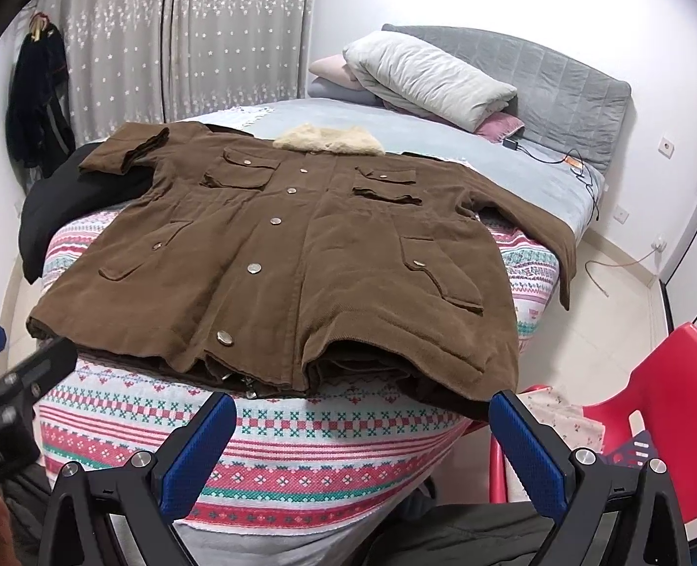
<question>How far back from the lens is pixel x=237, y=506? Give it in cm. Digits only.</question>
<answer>14.4</answer>
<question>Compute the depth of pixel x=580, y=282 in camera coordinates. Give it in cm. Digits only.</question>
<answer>118.7</answer>
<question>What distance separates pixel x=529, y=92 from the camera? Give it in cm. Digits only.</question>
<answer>124.5</answer>
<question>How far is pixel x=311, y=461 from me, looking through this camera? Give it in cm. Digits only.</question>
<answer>17.9</answer>
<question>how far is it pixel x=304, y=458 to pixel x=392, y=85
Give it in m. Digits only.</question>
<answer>1.651</answer>
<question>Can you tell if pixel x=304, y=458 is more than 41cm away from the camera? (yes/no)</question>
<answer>No.</answer>
